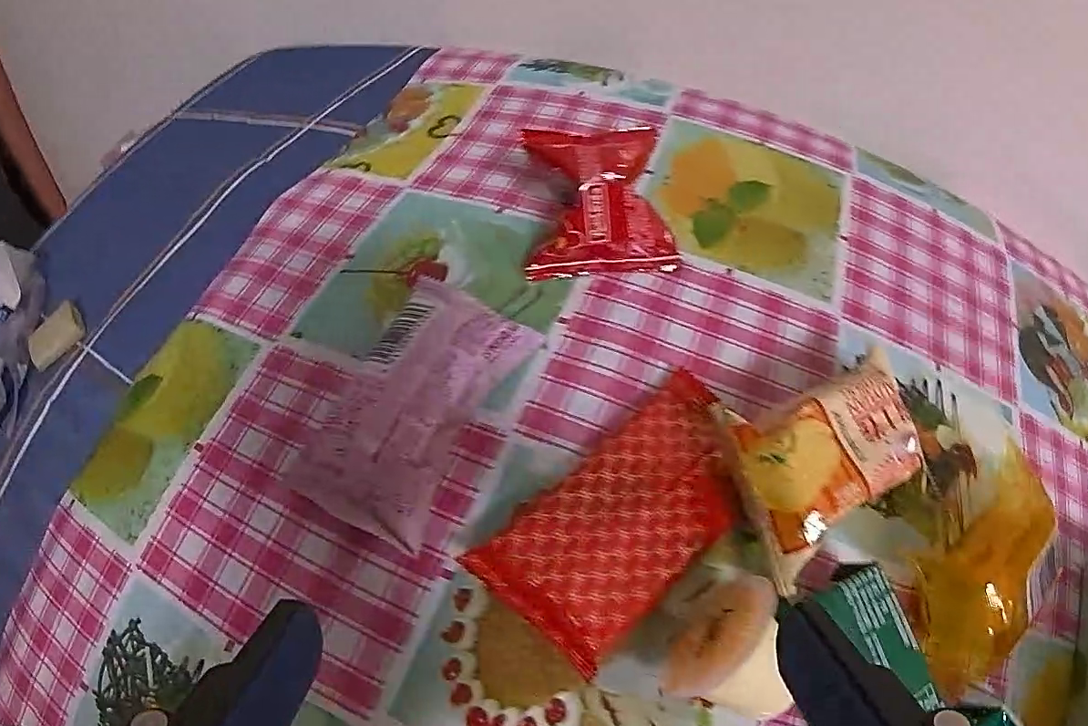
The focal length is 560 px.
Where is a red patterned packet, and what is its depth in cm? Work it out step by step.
Pixel: (606, 528)
Opposite edges: (575, 467), (682, 574)
Apparent size = sqrt((682 - 575)^2 + (574 - 467)^2) = 151 px
True size: about 5.4 cm
Depth = focal length * true size / apparent size = 560 * 5.4 / 151 = 20.0 cm
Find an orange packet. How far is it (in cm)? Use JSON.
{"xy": [831, 450], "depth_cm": 17.9}
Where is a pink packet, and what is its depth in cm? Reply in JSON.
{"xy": [412, 415], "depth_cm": 18.5}
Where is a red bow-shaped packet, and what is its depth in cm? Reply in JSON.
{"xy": [601, 205], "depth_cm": 23.3}
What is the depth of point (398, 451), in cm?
18.2
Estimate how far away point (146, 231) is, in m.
0.29
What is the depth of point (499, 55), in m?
0.36
